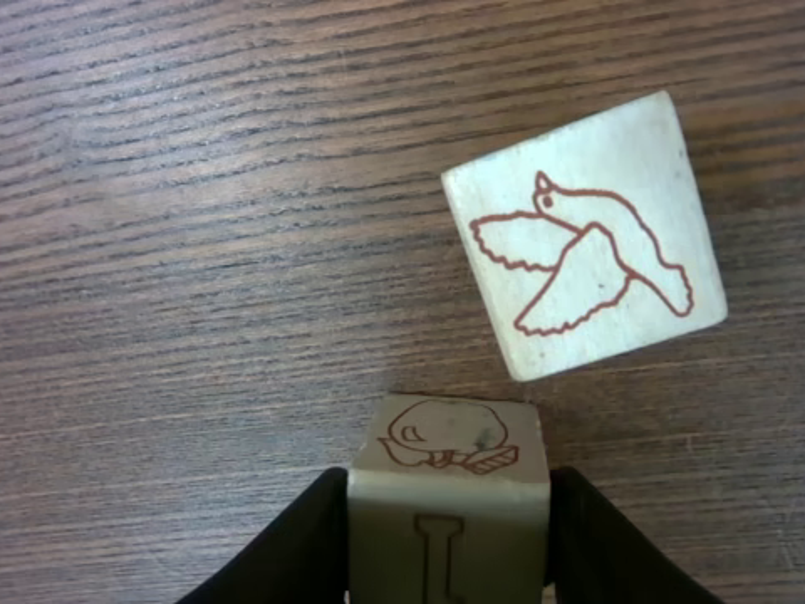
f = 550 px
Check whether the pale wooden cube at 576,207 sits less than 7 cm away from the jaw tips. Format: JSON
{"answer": true}
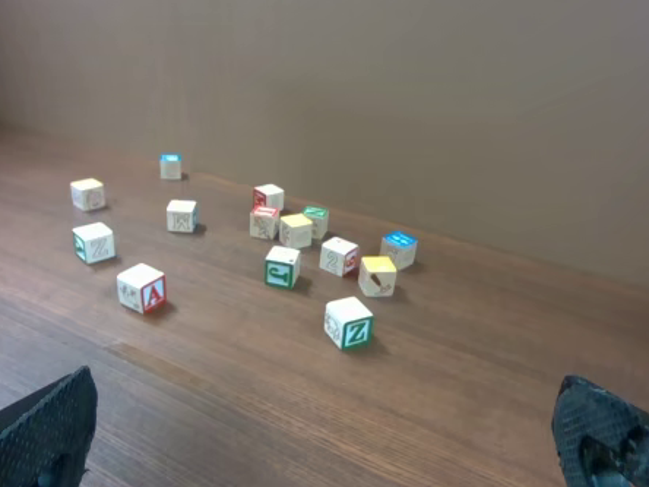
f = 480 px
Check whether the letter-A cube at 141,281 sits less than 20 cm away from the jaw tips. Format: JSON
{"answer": false}
